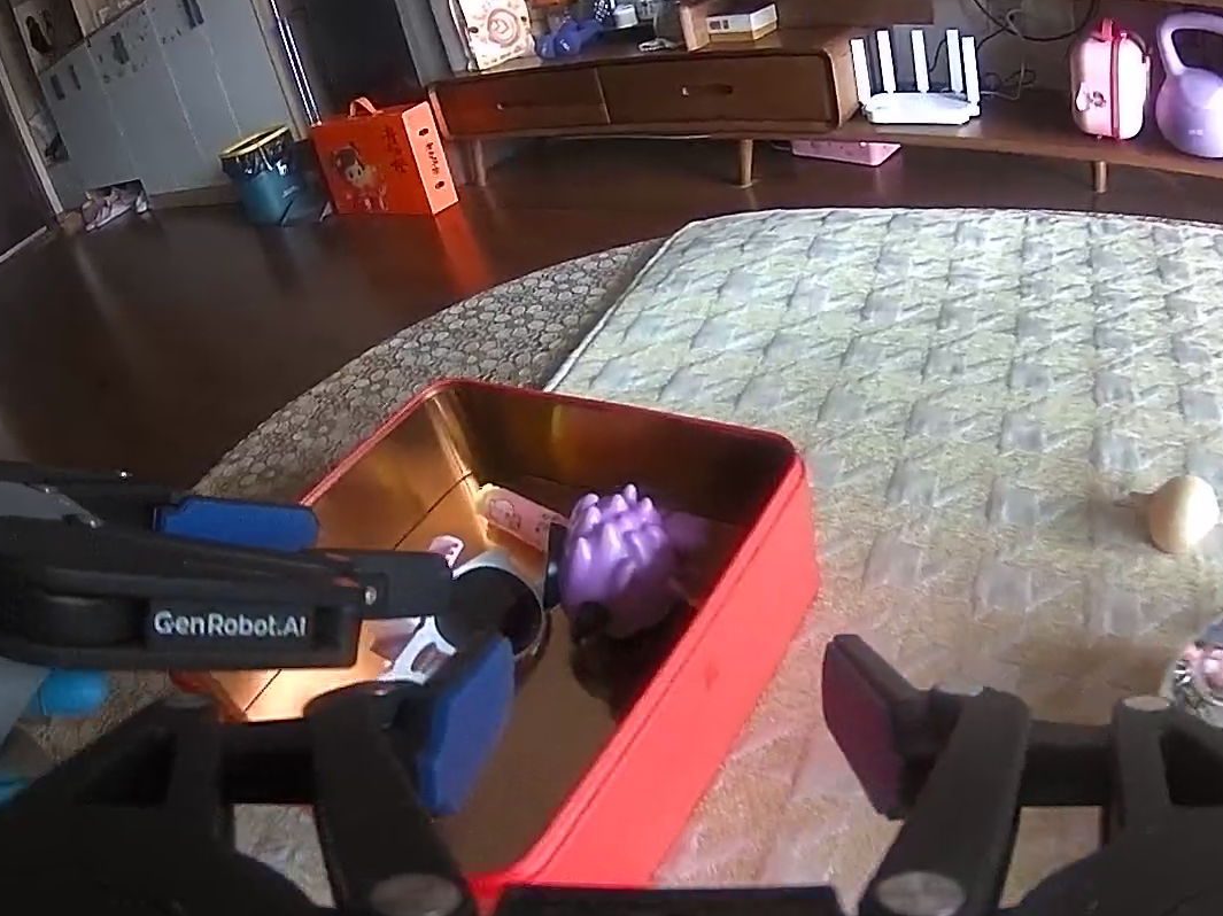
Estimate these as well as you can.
**Question:** What's the purple spiky toy's width?
[A] 1.7 inches [B] 0.9 inches
**Answer:** A

**Question:** Which has the larger depth value, the red tin box located at (x=609, y=753) or the purple spiky toy?
[A] the purple spiky toy [B] the red tin box
**Answer:** A

**Question:** I'm wondering how far the red tin box located at (x=609, y=753) is from the purple spiky toy located at (x=621, y=557).
[A] 0.9 inches [B] 1.7 inches [C] 3.3 inches
**Answer:** C

